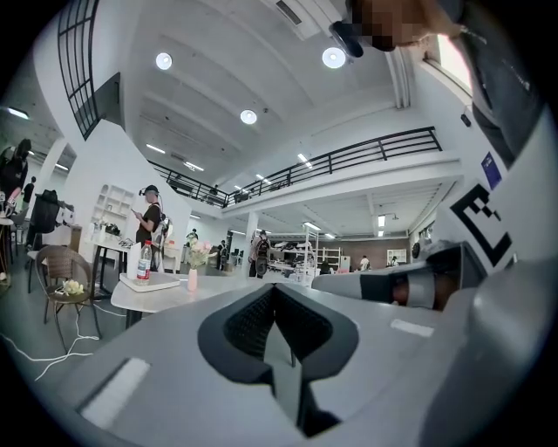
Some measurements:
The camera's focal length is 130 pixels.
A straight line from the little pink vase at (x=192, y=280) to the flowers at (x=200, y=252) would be 6.5 in long.
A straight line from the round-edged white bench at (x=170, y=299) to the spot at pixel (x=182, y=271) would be 161.1 in long.
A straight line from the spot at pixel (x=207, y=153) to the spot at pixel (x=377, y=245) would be 402.0 in long.
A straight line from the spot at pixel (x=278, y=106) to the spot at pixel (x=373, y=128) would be 135.6 in long.
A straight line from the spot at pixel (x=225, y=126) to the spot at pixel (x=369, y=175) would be 227.7 in long.
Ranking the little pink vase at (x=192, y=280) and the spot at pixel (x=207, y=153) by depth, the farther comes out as the spot at pixel (x=207, y=153).
